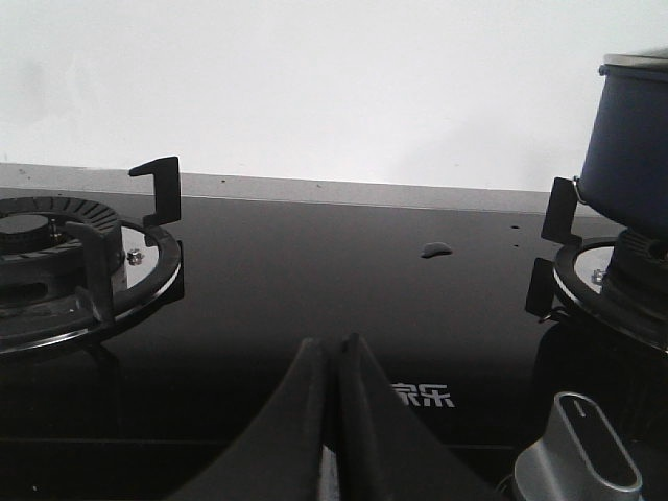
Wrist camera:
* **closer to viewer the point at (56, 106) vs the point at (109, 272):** the point at (109, 272)
